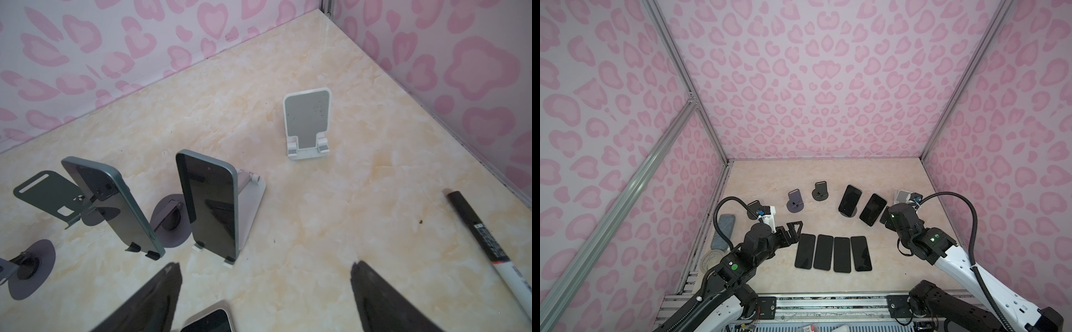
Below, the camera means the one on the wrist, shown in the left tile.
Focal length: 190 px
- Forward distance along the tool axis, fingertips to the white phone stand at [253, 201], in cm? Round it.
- About 18 centimetres, forward only.
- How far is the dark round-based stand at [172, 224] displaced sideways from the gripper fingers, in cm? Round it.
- Roughly 15 centimetres to the left for the dark round-based stand at [172, 224].
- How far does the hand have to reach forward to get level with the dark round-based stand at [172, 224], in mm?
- Approx. 171 millimetres.
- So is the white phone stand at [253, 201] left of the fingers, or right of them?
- The white phone stand at [253, 201]? left.
